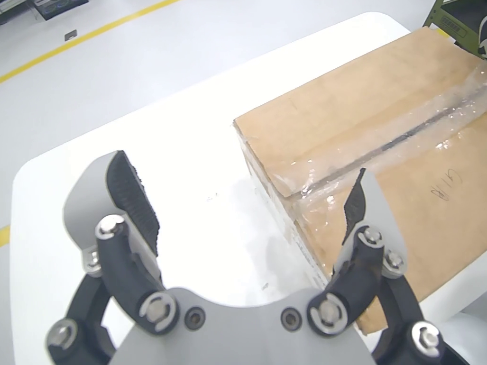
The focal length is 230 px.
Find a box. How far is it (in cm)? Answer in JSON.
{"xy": [458, 147], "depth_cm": 22.0}
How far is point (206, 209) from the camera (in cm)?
39.9
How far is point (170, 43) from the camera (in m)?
1.59
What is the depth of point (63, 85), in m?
1.53
